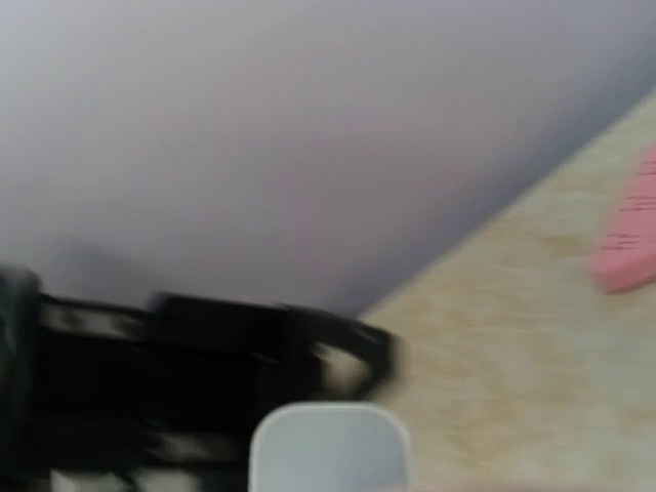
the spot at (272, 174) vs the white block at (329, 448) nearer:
white block at (329, 448)
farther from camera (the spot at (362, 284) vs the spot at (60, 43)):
spot at (362, 284)
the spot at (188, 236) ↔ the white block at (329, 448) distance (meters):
0.530
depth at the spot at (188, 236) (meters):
0.589
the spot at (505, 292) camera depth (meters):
0.506
